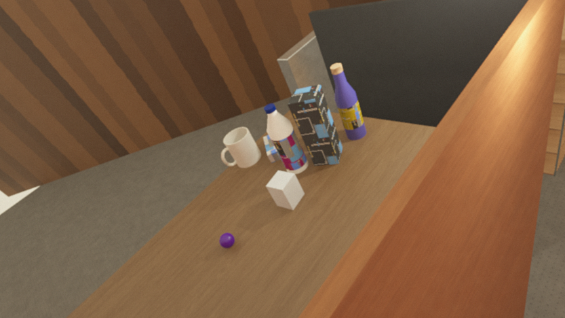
(1) Tell me the distance between the bottle at (347, 105) and the block at (285, 189). Give it in inches. Roughly is fine.
Solution: approx 12 inches
(2) Along the viewing direction, how far away is the mug at (241, 149)? Give it in inches. Roughly is fine.
Solution: It's about 40 inches away.
(3) distance camera the block at (285, 189)
Give it in inches. Roughly is fine.
Solution: Close to 32 inches.
(4) How far is the mug at (241, 149) to pixel (346, 118)? Give it in inches. Roughly is fine.
Solution: Straight line: 14 inches.
(5) For pixel (277, 161) and the bottle at (347, 105), how much farther from the camera is the first? Give it in inches. Roughly is fine.
Solution: Roughly 6 inches.
(6) Which is farther out, pixel (427, 100) or pixel (313, 155)?
Solution: That would be pixel (427, 100).
(7) Estimate how far from the lens pixel (303, 134) is. Give it in inches. Roughly is fine.
Solution: It's 34 inches away.
(8) what is distance of pixel (295, 200) to the camera
Give it in inches. Roughly is fine.
Solution: Estimated at 33 inches.
